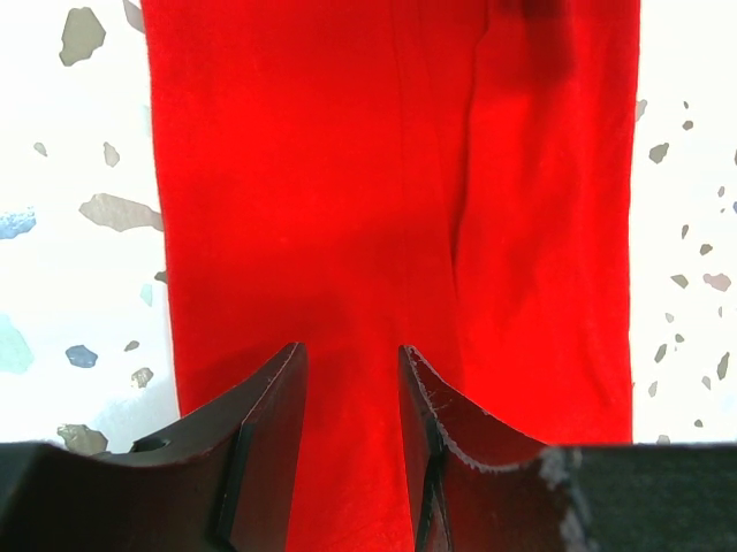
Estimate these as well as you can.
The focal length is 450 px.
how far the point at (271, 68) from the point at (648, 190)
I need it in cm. 22.3 cm
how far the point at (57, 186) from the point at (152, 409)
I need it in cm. 8.4 cm
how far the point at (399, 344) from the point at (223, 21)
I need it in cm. 14.5 cm
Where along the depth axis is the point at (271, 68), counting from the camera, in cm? 17.0 cm
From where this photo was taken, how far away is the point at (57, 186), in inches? 5.8 in
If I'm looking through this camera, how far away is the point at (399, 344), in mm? 202 mm
